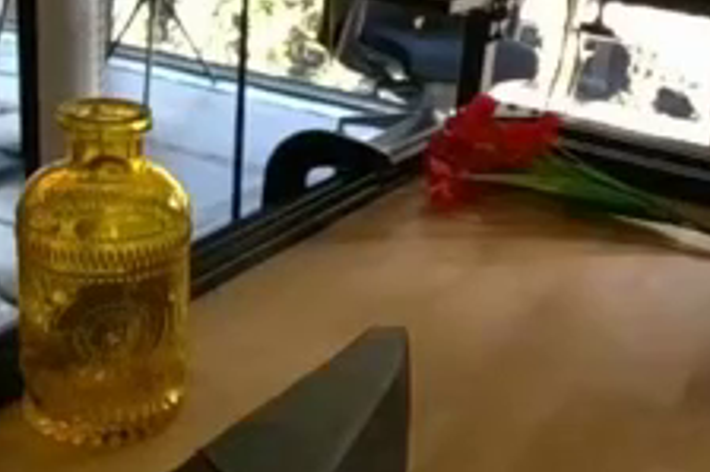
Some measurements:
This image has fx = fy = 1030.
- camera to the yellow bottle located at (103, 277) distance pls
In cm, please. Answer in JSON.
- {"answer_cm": 36.8}
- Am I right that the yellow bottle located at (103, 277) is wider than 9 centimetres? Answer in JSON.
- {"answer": false}
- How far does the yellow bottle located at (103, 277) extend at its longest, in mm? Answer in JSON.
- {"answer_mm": 131}
